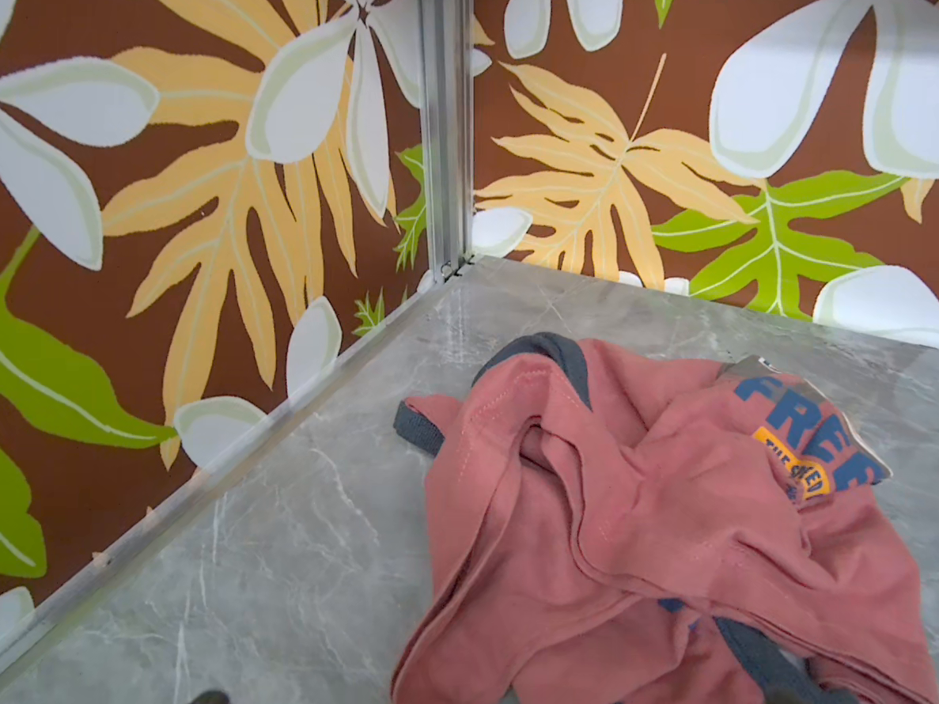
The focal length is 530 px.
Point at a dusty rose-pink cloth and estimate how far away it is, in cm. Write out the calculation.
Location: (604, 509)
Edges: (434, 589), (920, 616)
Span in pixels = √((920 - 434)² + (616 - 589)²) = 487 px
True span ≈ 20.0 cm
Depth = focal length · true span / span in pixels = 530 · 20.0 / 487 = 21.8 cm
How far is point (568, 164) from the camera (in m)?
0.503
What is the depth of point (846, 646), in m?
0.204
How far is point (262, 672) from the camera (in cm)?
22.1
